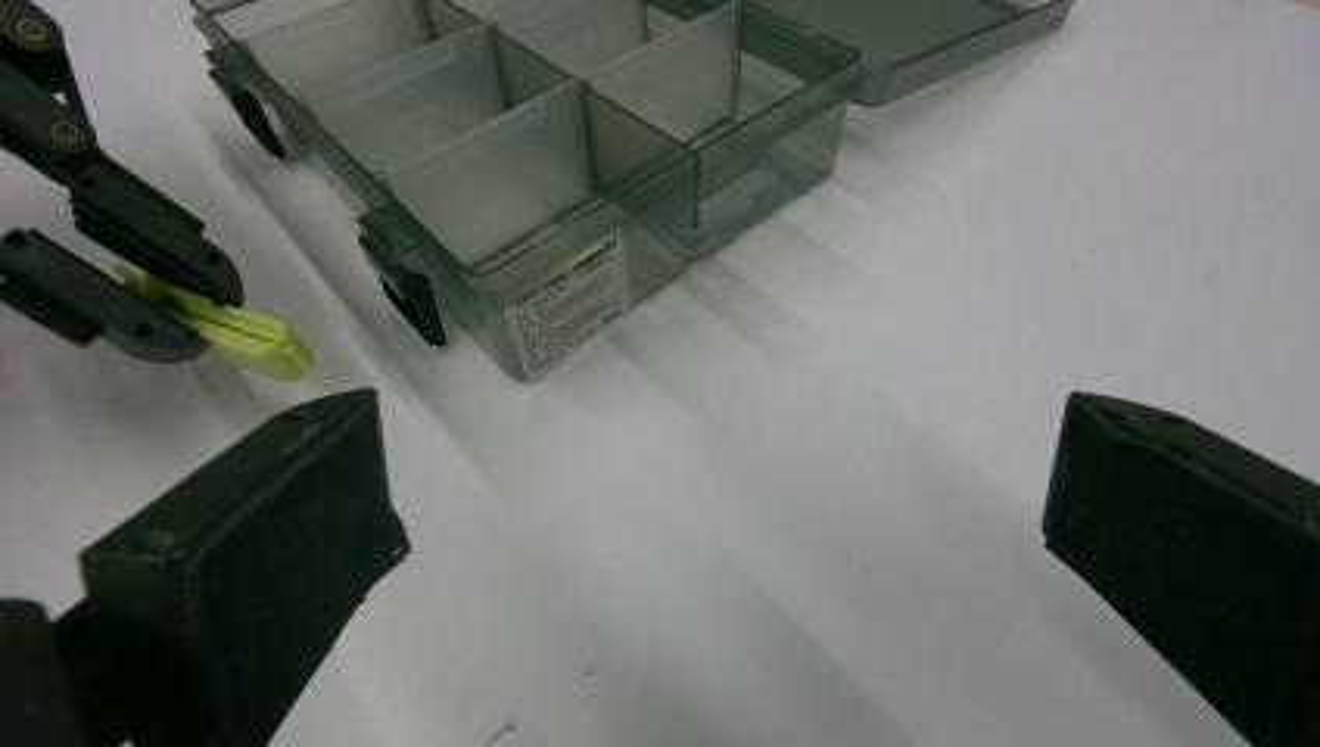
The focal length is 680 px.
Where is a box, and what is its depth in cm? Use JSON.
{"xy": [555, 141], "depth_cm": 19.4}
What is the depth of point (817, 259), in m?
0.200
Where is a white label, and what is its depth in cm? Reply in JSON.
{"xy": [561, 312], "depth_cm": 16.8}
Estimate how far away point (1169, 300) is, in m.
0.183
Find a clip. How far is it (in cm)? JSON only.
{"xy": [253, 340], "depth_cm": 15.3}
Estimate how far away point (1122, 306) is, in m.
0.183
